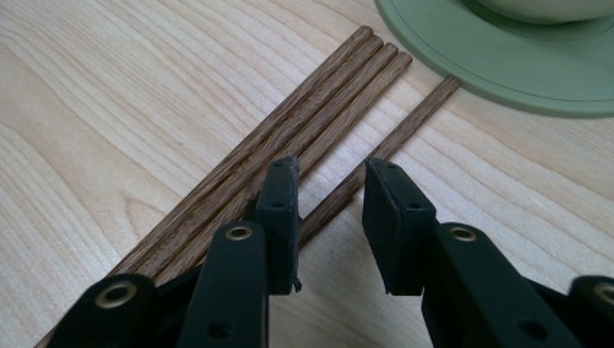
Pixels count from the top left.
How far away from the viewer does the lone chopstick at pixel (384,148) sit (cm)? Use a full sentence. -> From the lens, the lone chopstick at pixel (384,148) is about 12.1 centimetres away.
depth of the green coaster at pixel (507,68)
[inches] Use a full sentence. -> In this image, the depth of the green coaster at pixel (507,68) is roughly 5.3 inches.
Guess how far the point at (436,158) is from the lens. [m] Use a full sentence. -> In this image, the depth of the point at (436,158) is roughly 0.121 metres.
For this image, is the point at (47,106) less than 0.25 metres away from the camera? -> Yes.
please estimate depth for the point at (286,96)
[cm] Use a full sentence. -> The distance between the lens and the point at (286,96) is 13.2 centimetres.
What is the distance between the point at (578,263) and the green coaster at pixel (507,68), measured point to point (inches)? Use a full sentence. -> Between the point at (578,263) and the green coaster at pixel (507,68), the distance is 3.2 inches.
